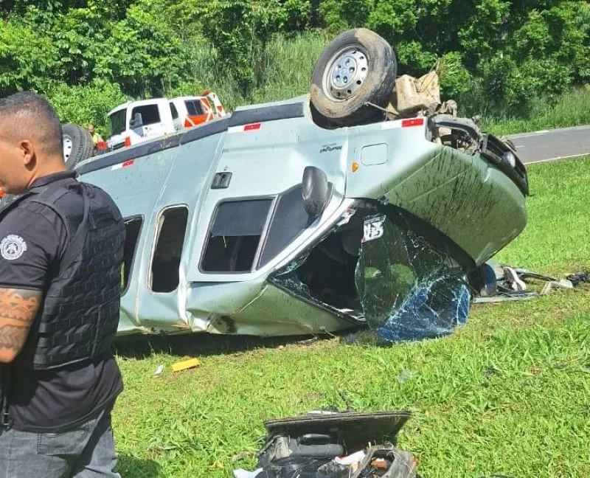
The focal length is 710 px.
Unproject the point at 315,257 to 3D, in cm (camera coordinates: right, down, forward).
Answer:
(17, 16, 597)

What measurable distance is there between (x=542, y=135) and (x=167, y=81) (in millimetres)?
13412

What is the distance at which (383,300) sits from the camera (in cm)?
573

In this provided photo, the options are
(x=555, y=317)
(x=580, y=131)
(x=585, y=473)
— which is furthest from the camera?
(x=580, y=131)

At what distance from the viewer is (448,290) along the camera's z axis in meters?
6.24

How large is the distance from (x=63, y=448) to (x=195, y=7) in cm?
3651

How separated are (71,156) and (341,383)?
635 centimetres

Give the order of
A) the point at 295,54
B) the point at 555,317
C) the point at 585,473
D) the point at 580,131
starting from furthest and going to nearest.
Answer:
the point at 295,54, the point at 580,131, the point at 555,317, the point at 585,473

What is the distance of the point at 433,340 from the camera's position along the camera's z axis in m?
5.52

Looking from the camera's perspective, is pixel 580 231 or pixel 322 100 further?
pixel 580 231

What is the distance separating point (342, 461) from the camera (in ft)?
12.0

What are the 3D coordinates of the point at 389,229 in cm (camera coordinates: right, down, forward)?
(75, -8, 566)

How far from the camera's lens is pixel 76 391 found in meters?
2.41

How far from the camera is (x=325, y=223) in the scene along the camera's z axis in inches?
216

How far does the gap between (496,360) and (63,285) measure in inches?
129

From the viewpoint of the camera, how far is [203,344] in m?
6.69

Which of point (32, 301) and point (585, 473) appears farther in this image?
point (585, 473)

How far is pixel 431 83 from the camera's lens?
5.89m

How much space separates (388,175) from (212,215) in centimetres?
159

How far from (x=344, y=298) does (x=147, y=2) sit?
2341 centimetres

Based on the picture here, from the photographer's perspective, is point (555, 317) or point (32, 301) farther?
point (555, 317)

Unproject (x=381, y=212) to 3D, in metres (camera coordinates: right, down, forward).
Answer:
(0.68, -0.21, 5.59)

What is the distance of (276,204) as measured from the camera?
5.75 m
